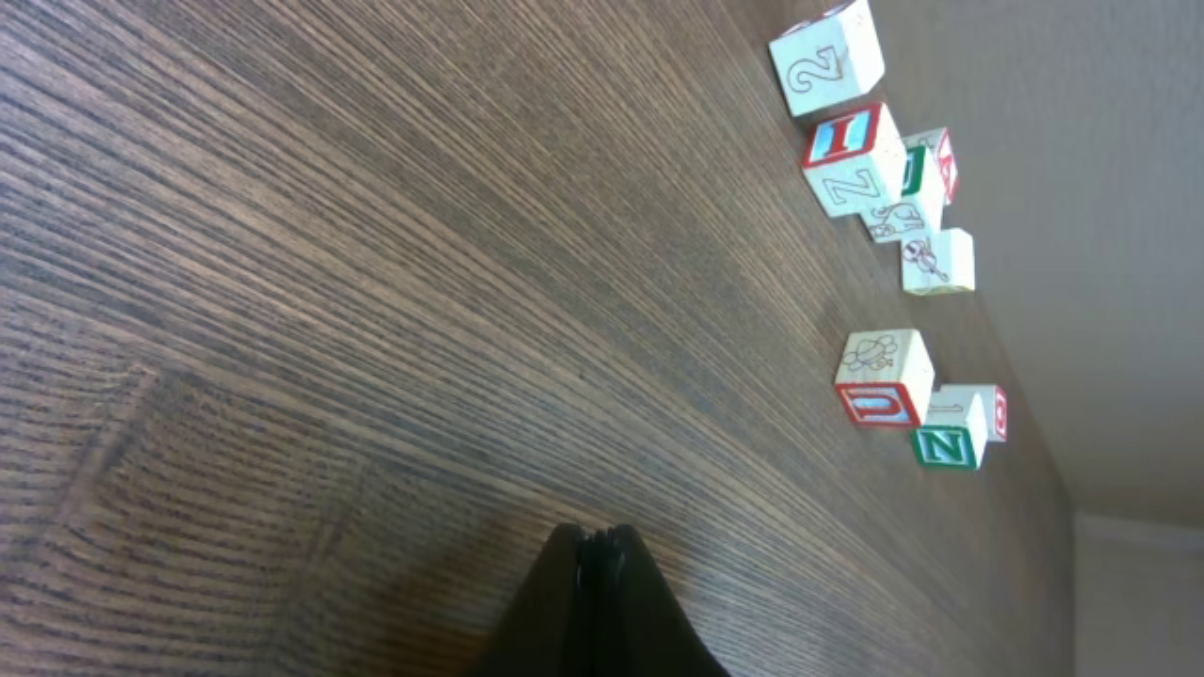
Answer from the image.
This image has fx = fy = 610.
Starting from the centre of the picture, which direction leads away from the baseball cube seen at (885, 375), right or left?
1. right 2. left
2. left
Pushing it away from the image centre, which direction does the baseball cube seen at (885, 375) go: right or left?
1. right 2. left
1. right
To set a cup down right next to the pale cube seen at (824, 53), which side of the image should it go on, right or left?
1. right 2. left
1. right
